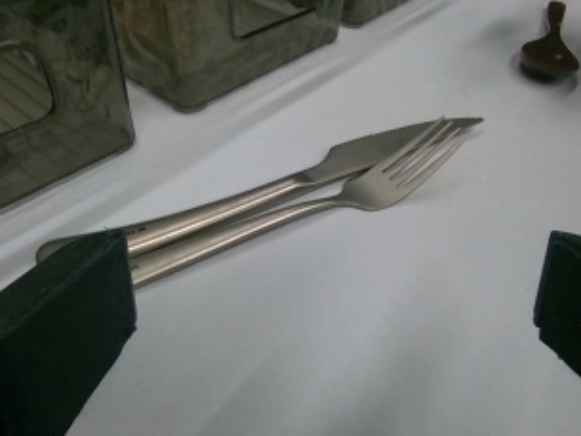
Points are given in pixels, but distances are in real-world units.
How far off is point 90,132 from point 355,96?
15.4 centimetres

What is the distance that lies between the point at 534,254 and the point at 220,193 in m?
0.144

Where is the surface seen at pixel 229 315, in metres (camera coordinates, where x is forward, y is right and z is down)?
(0.150, -0.022, 0.035)

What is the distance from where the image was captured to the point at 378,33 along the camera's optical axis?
12.83 inches

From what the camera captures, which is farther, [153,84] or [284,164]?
[153,84]

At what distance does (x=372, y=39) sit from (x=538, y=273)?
221mm

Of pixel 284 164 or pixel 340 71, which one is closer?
pixel 284 164

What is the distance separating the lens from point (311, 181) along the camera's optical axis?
0.194 meters

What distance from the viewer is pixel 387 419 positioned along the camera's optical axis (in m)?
0.129

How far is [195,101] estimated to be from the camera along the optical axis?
0.227 metres

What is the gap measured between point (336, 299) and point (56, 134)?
0.435ft

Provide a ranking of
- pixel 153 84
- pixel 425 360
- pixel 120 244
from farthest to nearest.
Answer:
pixel 153 84 → pixel 425 360 → pixel 120 244

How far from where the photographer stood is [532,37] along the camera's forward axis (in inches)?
13.69

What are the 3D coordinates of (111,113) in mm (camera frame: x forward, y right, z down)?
(187, -81, -47)

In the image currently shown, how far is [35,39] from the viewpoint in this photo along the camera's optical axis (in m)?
0.147

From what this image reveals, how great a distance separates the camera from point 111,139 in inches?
7.67

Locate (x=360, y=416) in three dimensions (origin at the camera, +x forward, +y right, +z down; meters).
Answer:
(0.130, 0.022, 0.062)

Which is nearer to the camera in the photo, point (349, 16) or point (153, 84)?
point (153, 84)

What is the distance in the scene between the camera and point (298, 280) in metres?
0.162

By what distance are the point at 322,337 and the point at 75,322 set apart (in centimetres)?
9.5

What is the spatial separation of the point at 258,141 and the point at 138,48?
81 millimetres

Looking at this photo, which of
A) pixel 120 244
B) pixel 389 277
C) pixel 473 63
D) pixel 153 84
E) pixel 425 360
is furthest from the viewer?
pixel 473 63

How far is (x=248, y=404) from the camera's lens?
0.129m
